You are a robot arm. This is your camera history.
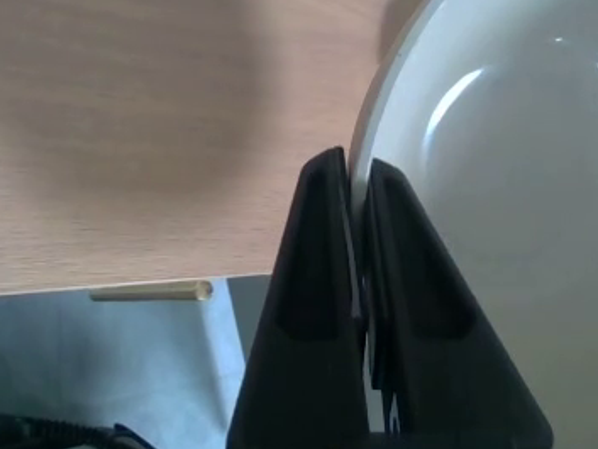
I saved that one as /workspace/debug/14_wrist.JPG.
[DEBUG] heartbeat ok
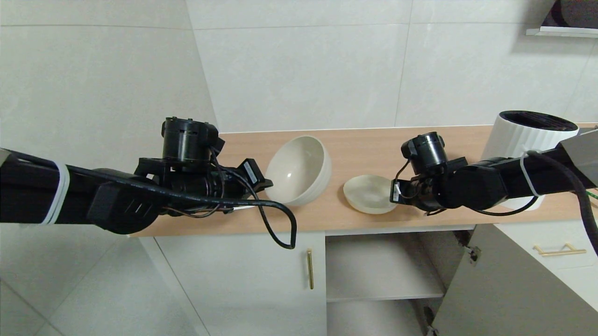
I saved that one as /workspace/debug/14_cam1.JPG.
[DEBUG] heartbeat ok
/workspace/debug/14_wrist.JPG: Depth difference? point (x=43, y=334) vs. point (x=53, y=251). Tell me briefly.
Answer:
By about 715 mm.
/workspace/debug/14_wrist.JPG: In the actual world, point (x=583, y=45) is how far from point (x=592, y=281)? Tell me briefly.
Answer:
About 75 mm apart.
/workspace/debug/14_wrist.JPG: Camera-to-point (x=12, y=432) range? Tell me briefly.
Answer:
The camera is 657 mm from point (x=12, y=432).
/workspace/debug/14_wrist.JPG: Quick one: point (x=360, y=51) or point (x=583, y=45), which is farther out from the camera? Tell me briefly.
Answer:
It would be point (x=360, y=51).
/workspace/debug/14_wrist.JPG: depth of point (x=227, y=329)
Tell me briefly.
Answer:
Estimated at 1087 mm.
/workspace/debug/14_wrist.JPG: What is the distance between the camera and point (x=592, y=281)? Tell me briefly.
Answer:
Depth: 175 mm.
